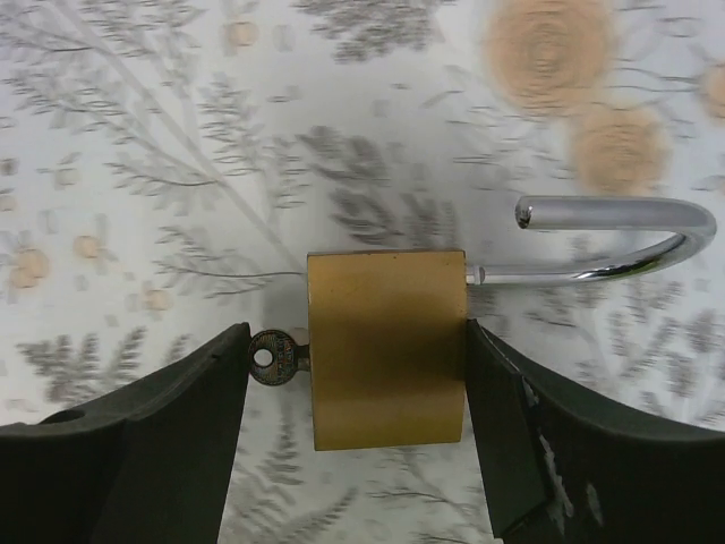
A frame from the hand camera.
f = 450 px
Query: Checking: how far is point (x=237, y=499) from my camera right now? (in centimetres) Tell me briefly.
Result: Relative to the camera, point (x=237, y=499) sits at a depth of 18cm.
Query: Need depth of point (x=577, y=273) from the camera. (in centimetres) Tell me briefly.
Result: Point (x=577, y=273) lies at roughly 15cm from the camera.
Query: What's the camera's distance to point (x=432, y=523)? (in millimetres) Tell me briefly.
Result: Seen from the camera, point (x=432, y=523) lies at a depth of 172mm.
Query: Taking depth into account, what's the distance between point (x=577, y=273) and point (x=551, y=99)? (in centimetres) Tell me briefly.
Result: The direct distance between point (x=577, y=273) and point (x=551, y=99) works out to 6cm.
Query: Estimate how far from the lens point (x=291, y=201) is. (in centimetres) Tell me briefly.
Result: Measured from the camera, point (x=291, y=201) is 16cm away.
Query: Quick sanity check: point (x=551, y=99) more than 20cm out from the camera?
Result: No.
